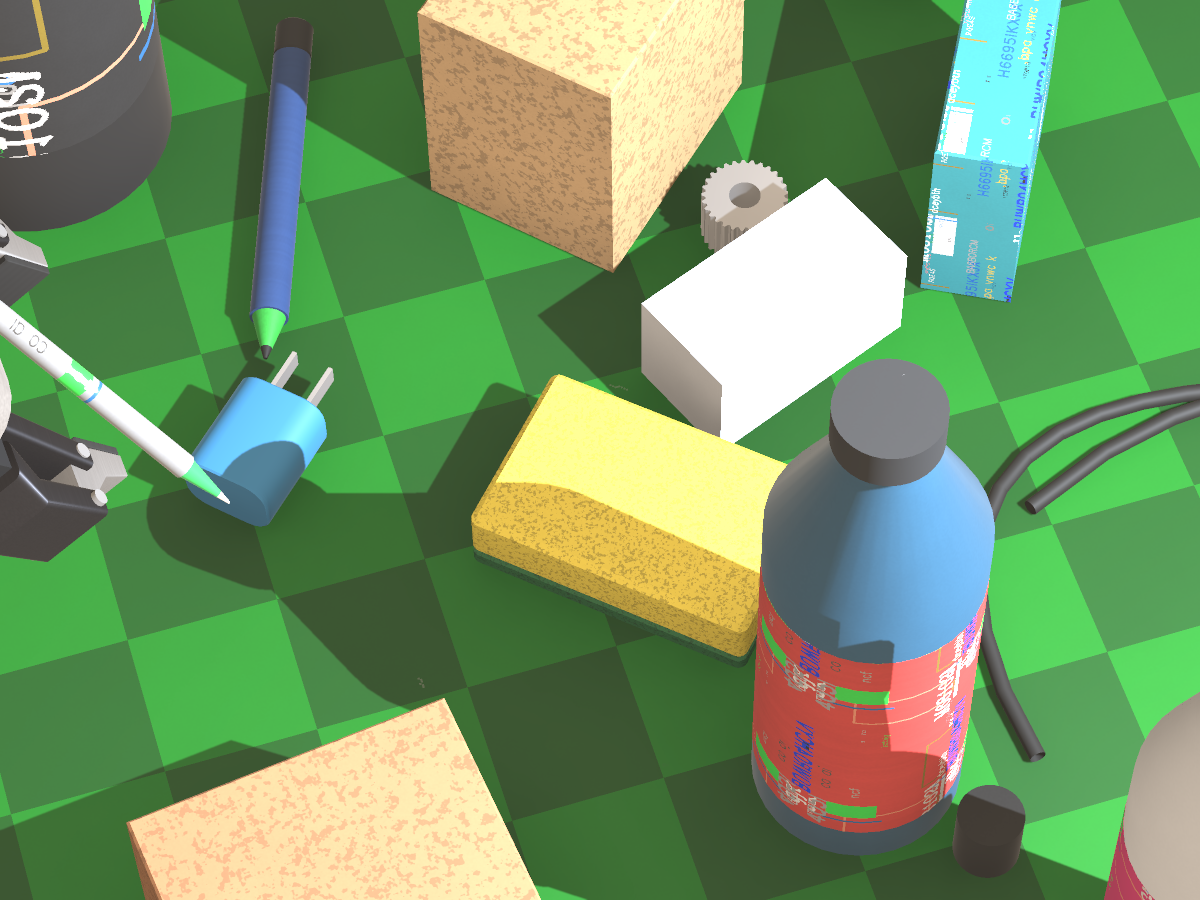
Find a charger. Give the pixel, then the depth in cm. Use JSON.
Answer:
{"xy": [261, 445], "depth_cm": 119.4}

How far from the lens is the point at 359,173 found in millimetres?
1275

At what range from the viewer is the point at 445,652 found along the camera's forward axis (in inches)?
46.54

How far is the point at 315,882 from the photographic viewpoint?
3.504 feet

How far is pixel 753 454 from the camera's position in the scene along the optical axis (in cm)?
118.9

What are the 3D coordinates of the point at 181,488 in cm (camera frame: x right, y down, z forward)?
(-12.8, 1.2, 121.3)

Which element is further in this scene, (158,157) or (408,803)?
(158,157)

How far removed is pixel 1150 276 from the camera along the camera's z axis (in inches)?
49.25

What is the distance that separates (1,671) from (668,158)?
265 millimetres

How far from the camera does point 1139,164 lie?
127.4 centimetres

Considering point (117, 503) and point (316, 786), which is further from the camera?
point (117, 503)

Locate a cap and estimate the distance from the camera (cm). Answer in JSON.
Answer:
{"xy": [988, 831], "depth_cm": 112.6}

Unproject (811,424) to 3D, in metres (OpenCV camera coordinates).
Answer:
(0.065, -0.008, 1.223)

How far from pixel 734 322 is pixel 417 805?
7.89 inches

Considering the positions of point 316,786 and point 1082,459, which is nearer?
point 316,786

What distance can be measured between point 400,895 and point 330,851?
2.3cm

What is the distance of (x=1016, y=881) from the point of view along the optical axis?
1.141 meters

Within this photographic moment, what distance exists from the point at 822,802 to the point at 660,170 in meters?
0.232

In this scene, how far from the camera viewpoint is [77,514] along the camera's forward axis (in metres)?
1.049
